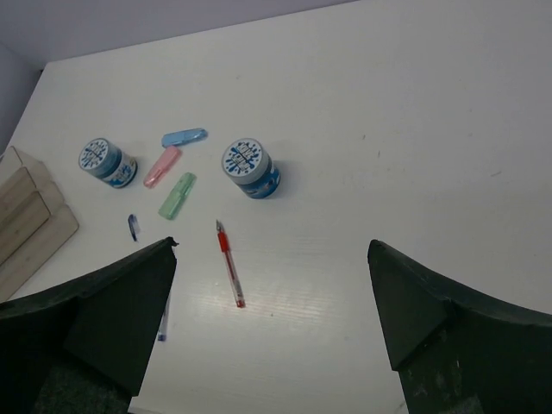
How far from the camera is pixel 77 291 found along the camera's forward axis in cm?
8.8

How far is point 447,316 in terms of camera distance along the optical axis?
0.08m

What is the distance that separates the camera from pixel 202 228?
1.715ft

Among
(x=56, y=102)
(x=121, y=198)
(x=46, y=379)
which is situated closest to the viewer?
(x=46, y=379)

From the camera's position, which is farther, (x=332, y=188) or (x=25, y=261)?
(x=25, y=261)

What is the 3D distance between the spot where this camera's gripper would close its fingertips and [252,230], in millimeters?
348

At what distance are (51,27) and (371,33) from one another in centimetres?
69.6

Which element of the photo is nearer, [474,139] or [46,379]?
[46,379]

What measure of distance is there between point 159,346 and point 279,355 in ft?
0.59

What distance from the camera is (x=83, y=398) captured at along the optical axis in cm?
8.4

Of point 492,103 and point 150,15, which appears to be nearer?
point 492,103

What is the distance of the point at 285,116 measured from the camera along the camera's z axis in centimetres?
55.6

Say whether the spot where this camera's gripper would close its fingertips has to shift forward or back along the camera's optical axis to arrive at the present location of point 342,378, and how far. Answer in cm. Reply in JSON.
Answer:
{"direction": "forward", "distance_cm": 23.8}

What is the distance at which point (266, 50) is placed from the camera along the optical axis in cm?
62.9

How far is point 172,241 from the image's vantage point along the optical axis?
53.0 centimetres

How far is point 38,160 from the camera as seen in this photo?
705 millimetres

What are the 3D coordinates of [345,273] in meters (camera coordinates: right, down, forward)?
(0.079, 0.088, 0.431)

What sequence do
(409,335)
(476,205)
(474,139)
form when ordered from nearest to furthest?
(409,335), (476,205), (474,139)

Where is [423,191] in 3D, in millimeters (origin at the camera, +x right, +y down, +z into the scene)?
(182, -18, 440)

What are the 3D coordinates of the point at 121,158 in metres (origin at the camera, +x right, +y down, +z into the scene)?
(-0.278, -0.079, 0.577)

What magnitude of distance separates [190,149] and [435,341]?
1.846 ft

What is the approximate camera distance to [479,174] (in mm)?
425

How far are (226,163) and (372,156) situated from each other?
0.20m

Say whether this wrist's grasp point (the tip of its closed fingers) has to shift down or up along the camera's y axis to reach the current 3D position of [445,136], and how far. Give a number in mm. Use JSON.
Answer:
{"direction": "up", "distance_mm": 111}

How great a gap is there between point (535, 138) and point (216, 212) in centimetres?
44.3

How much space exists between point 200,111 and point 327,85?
0.23 meters

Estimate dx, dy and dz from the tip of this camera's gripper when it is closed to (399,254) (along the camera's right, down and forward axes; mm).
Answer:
(49, -1, -25)
